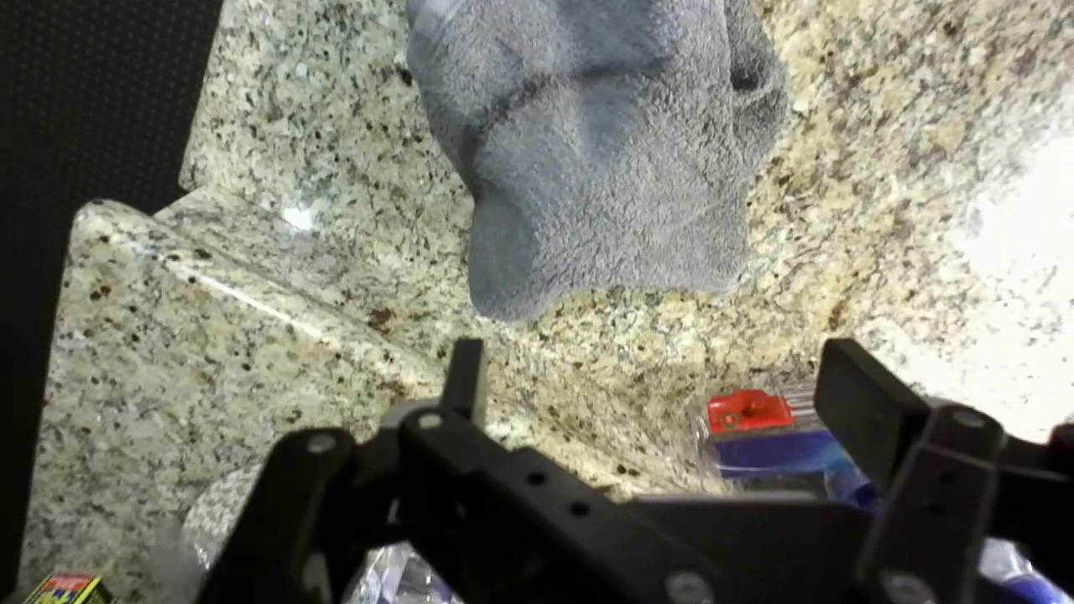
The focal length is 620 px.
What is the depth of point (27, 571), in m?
0.598
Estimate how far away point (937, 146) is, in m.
0.422
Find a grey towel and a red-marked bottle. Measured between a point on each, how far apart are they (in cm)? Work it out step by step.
Grey towel: at (621, 193), depth ≈ 32.8 cm
Red-marked bottle: at (781, 453), depth ≈ 48.8 cm
Offset across the image ≈ 23.1 cm
Depth offset = 48.8 − 32.8 = 16.0 cm
Distance = √(offset across the image² + depth offset²) = √(23.1² + 16.0²) = 28.1 cm
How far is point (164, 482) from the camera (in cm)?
50.4
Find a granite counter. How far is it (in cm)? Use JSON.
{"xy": [889, 210], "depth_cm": 44.7}
